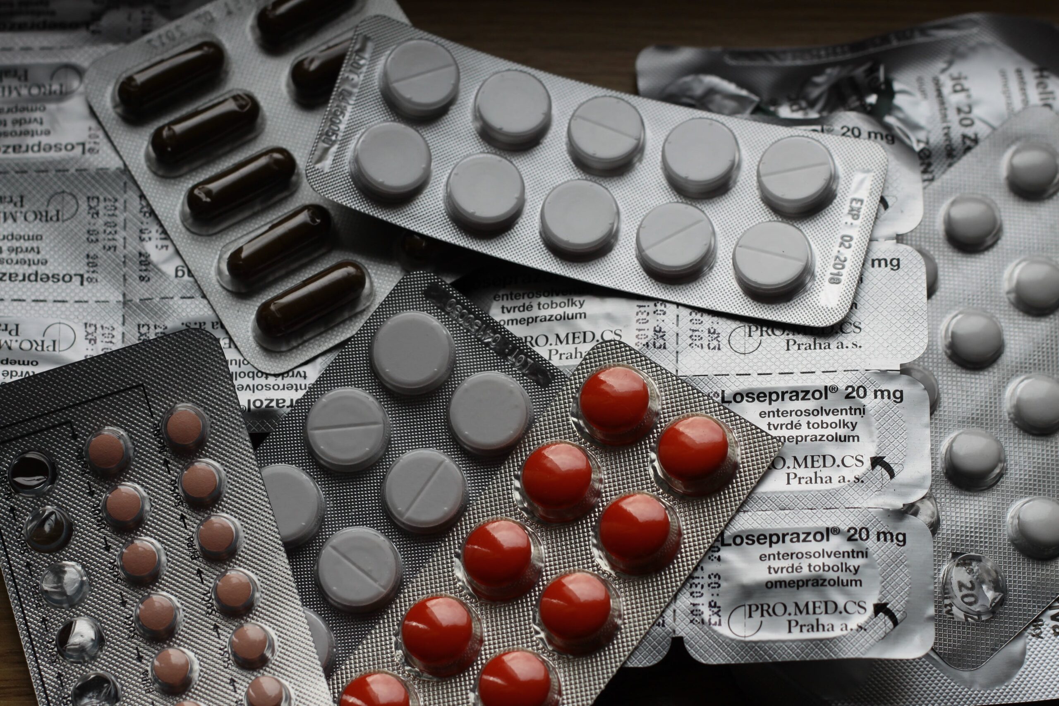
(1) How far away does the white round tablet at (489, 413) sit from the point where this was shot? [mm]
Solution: Somewhere near 230 millimeters.
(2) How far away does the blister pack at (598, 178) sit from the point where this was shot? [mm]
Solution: Somewhere near 241 millimeters.
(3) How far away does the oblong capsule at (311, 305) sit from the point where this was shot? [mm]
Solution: Somewhere near 237 millimeters.
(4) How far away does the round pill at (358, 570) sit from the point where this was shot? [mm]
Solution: Somewhere near 226 millimeters.
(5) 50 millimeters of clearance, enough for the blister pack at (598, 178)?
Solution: Yep.
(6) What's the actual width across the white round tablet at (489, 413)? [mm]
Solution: Something like 13 millimeters.
